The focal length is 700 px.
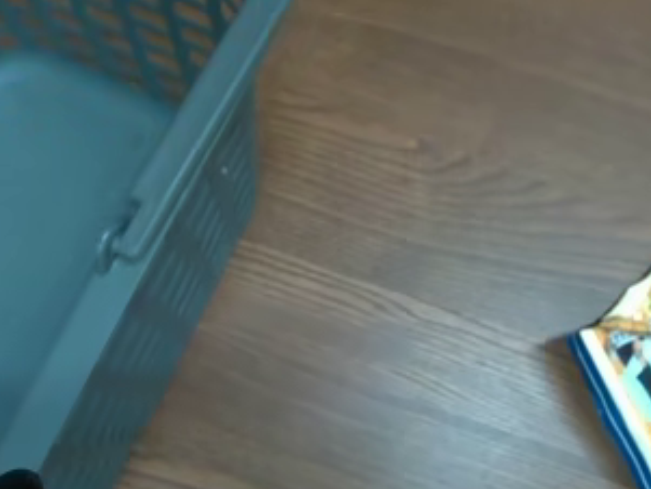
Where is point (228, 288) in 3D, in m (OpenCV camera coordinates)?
(-0.069, 0.033, 0.524)

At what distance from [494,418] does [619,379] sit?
0.095 meters

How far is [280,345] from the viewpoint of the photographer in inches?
20.16

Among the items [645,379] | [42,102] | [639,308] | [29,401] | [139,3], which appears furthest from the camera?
[42,102]

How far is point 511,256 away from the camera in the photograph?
523 millimetres

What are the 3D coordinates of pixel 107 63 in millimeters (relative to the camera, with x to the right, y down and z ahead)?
(-148, -124, 507)

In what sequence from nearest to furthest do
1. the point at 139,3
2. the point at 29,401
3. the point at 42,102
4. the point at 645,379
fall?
1. the point at 29,401
2. the point at 139,3
3. the point at 645,379
4. the point at 42,102

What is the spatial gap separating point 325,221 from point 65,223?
0.596 ft

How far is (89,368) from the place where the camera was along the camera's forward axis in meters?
0.251

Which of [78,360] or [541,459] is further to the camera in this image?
[541,459]

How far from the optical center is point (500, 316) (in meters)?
0.511

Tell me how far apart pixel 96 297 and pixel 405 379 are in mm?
295

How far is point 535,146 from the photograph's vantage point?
1.789ft

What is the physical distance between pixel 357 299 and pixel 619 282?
0.200 meters

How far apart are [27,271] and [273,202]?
176 mm

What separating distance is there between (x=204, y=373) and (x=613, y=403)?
0.926ft

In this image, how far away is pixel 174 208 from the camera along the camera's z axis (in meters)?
0.256

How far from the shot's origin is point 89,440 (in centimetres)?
35.2

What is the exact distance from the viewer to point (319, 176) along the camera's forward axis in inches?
21.45

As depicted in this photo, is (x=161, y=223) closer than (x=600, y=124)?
Yes

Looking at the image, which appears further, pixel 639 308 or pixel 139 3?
pixel 639 308

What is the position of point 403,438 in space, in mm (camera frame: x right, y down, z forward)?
(56, 137, 491)

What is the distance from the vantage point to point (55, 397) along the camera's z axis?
248 millimetres
